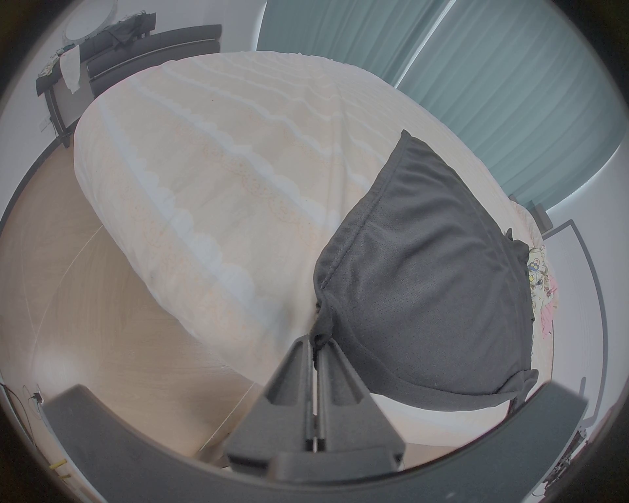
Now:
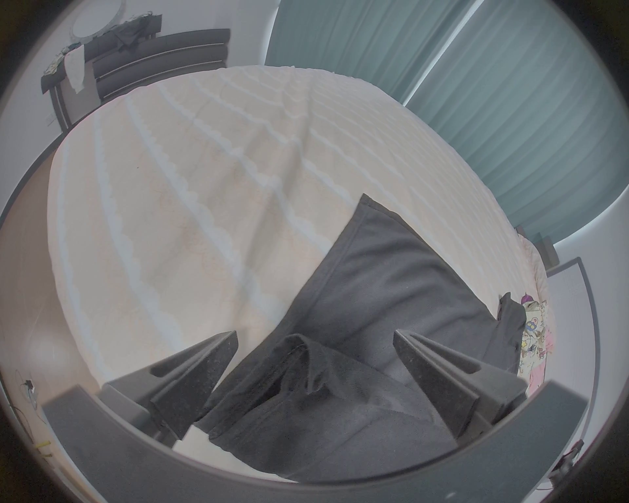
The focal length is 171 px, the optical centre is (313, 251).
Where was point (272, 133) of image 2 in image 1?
[316, 94]
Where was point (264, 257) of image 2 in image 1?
[349, 156]
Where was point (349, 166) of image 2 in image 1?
[376, 121]
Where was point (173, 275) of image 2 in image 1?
[284, 156]
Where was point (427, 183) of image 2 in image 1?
[430, 142]
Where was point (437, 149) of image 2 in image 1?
[432, 122]
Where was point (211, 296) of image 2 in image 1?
[321, 170]
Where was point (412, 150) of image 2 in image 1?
[413, 119]
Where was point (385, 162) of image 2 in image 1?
[398, 123]
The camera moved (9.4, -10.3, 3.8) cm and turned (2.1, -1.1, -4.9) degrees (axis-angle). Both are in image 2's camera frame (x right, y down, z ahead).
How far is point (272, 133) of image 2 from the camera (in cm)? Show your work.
Match in image 1: (316, 94)
Lens distortion: too large to triangulate
Depth by eye ≈ 21.3 cm
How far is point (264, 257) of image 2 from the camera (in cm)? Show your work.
Match in image 1: (349, 156)
Lens distortion: too large to triangulate
Depth by eye ≈ 14.1 cm
